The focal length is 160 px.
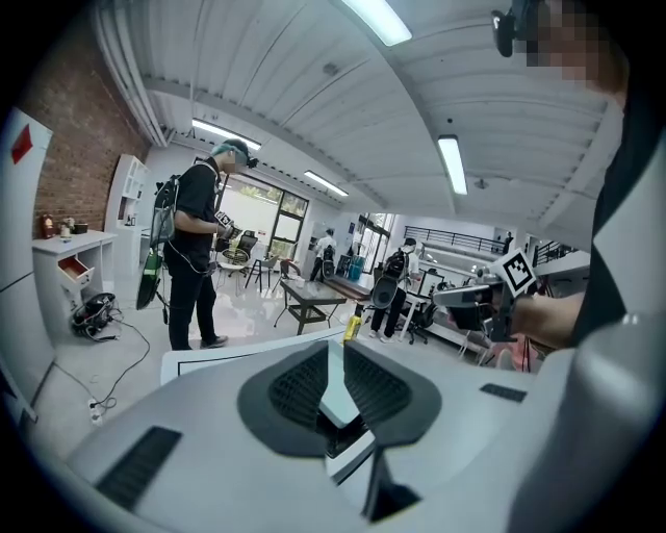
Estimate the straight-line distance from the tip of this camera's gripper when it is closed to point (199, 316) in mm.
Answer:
1566

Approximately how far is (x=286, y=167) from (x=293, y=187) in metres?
0.905

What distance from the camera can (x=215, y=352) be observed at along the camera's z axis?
1.209 feet

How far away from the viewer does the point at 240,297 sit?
2340 millimetres

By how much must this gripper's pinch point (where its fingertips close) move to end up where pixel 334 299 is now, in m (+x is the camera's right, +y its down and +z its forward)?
(-0.003, 0.302, 1.555)

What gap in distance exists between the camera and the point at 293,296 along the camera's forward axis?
155.7 centimetres

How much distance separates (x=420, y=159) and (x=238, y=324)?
3423 millimetres

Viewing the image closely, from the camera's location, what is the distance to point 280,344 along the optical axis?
52.3 cm

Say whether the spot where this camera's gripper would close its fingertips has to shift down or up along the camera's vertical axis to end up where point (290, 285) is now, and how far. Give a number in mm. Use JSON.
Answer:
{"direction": "down", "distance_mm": 167}

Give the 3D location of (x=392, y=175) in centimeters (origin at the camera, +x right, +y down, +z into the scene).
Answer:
(113.1, -175.8, 267.0)

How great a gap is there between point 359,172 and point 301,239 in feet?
8.823

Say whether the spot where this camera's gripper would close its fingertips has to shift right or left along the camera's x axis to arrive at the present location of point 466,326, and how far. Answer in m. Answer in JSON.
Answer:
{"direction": "right", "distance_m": 0.256}

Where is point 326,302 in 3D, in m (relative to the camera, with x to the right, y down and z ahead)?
(-0.081, 0.374, 1.600)

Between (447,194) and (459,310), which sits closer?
(459,310)

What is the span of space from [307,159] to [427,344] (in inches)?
164.22

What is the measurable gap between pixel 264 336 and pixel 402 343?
6.674 feet

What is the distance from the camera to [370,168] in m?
2.662

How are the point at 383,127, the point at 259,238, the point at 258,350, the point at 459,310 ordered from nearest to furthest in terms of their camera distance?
1. the point at 459,310
2. the point at 258,350
3. the point at 383,127
4. the point at 259,238

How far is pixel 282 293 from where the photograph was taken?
121.53 inches

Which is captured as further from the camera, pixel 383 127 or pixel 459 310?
pixel 383 127

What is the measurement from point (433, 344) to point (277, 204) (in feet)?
16.488

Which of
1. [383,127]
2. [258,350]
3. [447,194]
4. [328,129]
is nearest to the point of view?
[258,350]

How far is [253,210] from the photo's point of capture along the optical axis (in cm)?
381.7

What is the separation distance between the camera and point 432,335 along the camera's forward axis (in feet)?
8.971

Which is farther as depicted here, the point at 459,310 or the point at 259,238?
the point at 259,238

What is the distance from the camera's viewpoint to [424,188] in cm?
271.2

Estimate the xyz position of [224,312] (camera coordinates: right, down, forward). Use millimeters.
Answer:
(-1446, 612, 1776)
